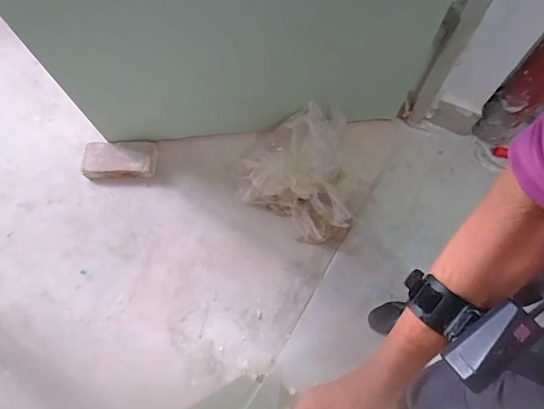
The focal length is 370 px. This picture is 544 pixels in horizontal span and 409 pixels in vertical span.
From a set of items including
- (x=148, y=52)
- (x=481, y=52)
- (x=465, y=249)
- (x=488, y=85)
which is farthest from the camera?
(x=488, y=85)

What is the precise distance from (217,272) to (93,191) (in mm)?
520

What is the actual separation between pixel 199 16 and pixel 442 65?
68.9cm

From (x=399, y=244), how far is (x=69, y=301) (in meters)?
1.01

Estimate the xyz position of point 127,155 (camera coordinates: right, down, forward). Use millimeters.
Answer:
(-501, -169, 1284)

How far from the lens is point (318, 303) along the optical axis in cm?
106.4

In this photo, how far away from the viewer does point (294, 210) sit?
3.828ft

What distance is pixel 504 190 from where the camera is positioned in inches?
11.69

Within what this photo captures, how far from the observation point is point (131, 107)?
3.491 ft

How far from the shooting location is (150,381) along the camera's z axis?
3.198 ft

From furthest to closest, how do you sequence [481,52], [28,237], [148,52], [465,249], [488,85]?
1. [28,237]
2. [488,85]
3. [481,52]
4. [148,52]
5. [465,249]

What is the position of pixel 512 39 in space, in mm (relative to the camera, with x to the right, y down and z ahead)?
(596, -408, 921)

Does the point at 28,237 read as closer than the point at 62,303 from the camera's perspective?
No

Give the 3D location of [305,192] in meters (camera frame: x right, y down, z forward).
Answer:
(0.098, -0.035, 1.084)

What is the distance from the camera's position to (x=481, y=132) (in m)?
1.20

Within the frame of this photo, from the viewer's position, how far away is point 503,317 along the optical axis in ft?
0.92

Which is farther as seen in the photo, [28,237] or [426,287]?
[28,237]

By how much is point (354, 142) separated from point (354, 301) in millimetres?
516

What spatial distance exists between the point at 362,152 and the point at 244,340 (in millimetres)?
702

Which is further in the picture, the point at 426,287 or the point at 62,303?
the point at 62,303

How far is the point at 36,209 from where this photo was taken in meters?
1.25

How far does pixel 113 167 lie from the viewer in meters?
1.26

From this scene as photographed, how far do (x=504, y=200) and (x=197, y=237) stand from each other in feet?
3.21
